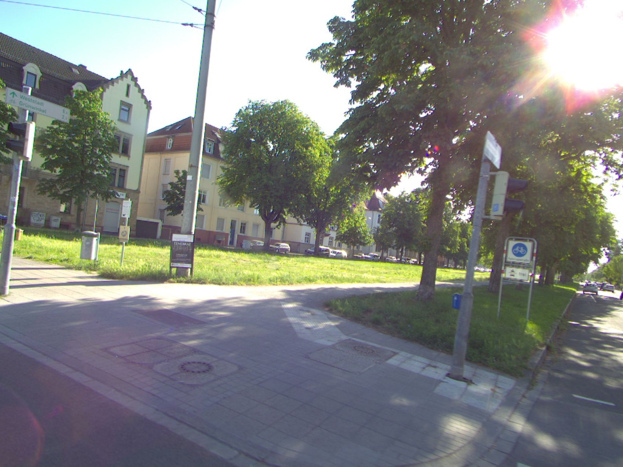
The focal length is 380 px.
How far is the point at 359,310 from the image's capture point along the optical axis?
8644 mm

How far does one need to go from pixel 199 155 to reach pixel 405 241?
67.5 m

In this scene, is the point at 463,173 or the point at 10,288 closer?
the point at 10,288

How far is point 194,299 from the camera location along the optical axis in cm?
813

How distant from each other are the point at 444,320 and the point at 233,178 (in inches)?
1350

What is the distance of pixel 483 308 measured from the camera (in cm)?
1247

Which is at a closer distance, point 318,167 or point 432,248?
point 432,248

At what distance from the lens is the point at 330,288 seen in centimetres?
1330

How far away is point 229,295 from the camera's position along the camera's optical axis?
30.0 feet

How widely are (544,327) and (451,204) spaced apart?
15.8ft

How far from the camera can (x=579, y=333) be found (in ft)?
39.9

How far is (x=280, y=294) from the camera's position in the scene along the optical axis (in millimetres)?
10284

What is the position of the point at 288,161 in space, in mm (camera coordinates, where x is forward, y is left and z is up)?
(37473, 2252, 6720)

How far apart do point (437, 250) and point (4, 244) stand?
48.3ft

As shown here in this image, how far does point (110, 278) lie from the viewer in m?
9.26

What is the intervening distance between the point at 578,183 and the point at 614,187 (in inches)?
169

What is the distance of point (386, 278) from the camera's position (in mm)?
23251

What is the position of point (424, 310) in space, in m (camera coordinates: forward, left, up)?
(10.20, -2.98, -1.97)

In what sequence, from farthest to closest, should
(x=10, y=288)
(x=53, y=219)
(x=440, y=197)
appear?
(x=53, y=219)
(x=440, y=197)
(x=10, y=288)

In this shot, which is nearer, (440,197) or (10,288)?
(10,288)

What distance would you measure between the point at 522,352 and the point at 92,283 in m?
8.90

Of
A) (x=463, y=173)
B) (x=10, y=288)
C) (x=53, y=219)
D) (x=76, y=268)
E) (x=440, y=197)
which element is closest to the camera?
(x=10, y=288)

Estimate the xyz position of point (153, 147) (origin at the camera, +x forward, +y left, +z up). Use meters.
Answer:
(54.07, 22.25, 11.65)
